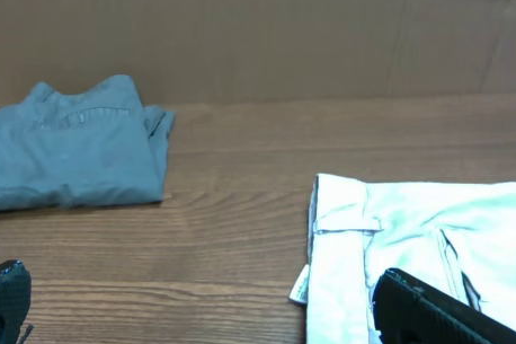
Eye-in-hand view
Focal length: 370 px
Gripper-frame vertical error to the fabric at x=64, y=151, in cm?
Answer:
12 cm down.
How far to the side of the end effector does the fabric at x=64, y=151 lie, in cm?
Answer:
17 cm left.
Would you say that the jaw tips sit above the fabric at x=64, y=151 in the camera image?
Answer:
No.
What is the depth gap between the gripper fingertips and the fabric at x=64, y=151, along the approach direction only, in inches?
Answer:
Approx. 13 in.
